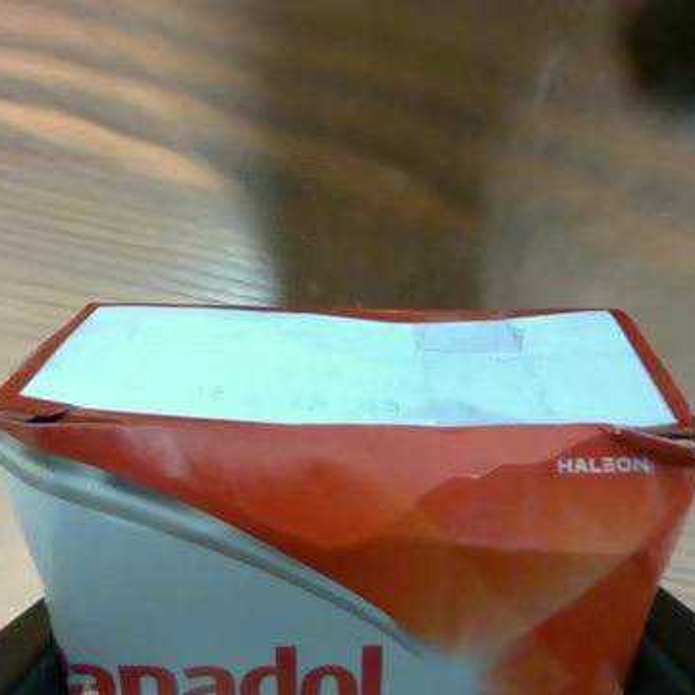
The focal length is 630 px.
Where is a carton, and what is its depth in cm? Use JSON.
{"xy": [356, 499], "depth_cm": 5.7}
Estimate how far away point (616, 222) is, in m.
0.146
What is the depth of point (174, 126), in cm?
14.6
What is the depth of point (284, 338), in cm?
7.3
